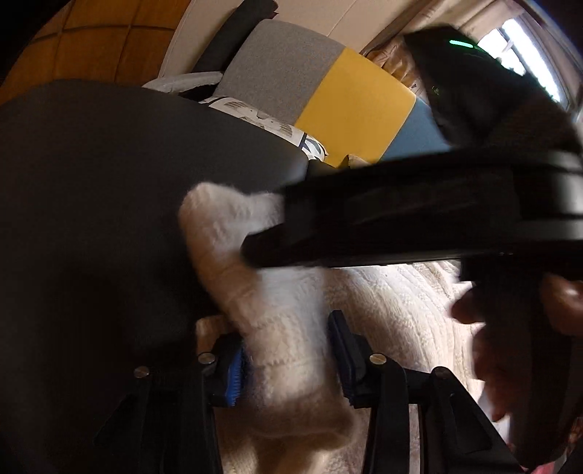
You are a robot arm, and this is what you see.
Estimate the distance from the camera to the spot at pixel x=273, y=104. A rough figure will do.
Around 746 mm
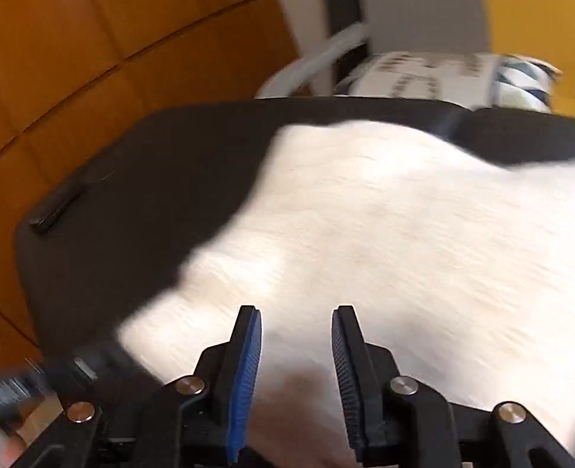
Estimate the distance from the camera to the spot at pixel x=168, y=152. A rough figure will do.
Around 610 mm
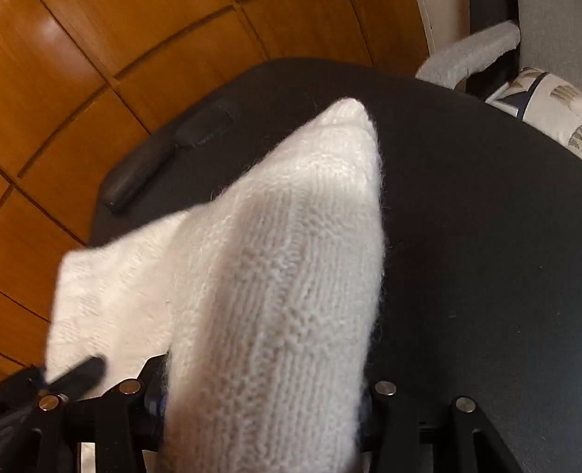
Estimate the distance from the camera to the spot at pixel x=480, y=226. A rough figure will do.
Around 199 mm
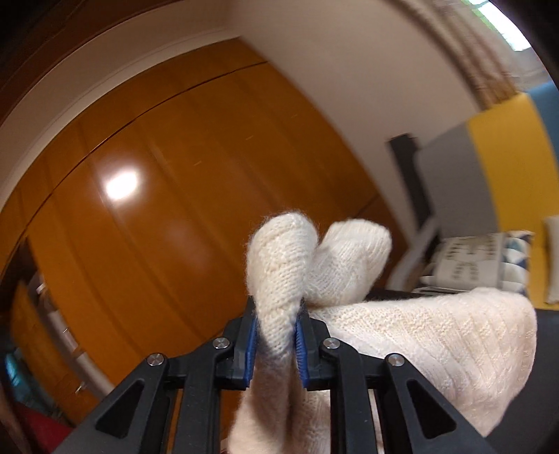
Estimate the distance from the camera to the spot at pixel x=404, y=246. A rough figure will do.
Around 1463 mm
